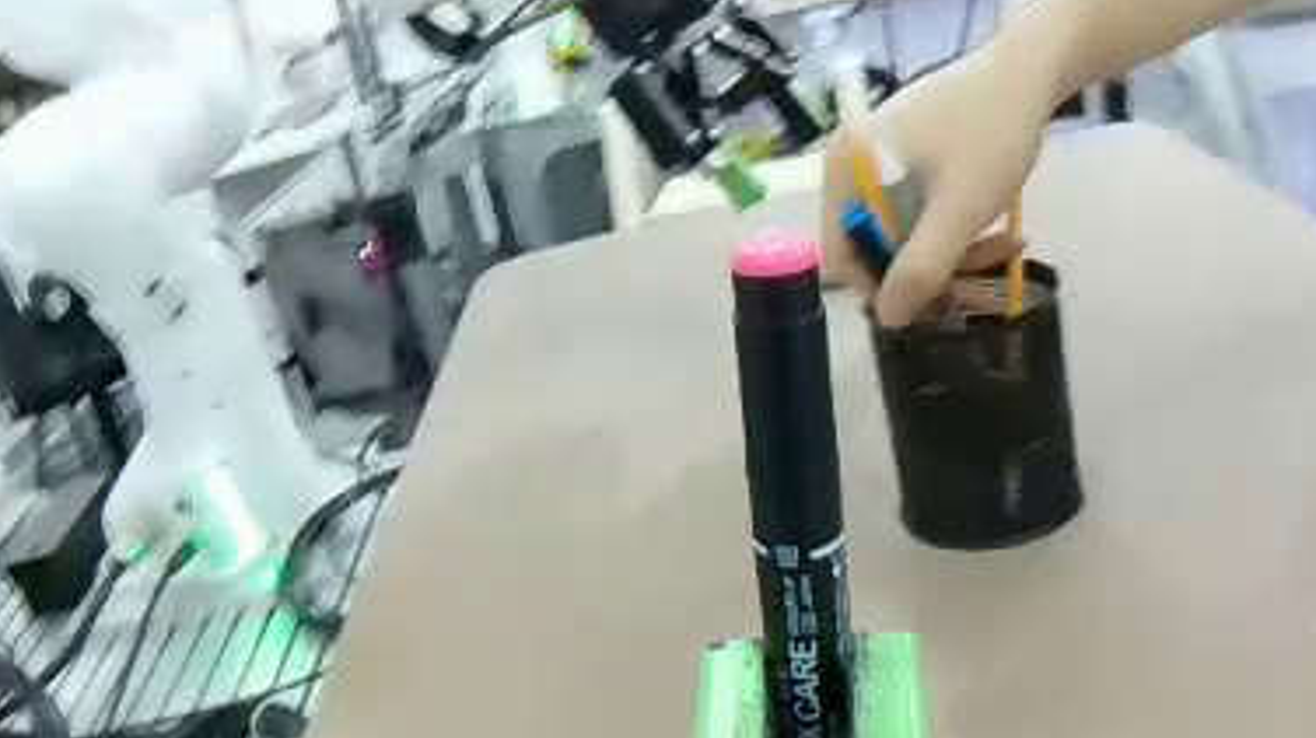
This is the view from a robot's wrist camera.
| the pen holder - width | 7.3cm |
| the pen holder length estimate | 10.5cm |
